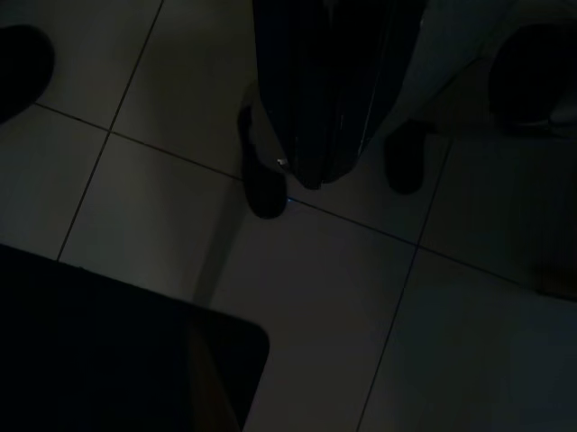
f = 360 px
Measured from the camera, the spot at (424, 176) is 67.2 cm away.
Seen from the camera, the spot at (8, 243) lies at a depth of 58.6 cm.
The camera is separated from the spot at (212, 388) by 40.7 cm.
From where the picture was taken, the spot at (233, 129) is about 62.6 cm away.
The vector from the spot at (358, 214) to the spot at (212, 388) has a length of 38.6 cm.
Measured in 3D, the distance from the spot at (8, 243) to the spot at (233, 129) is 42.0 cm.
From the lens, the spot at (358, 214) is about 65.5 cm away.
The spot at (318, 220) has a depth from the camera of 64.5 cm.
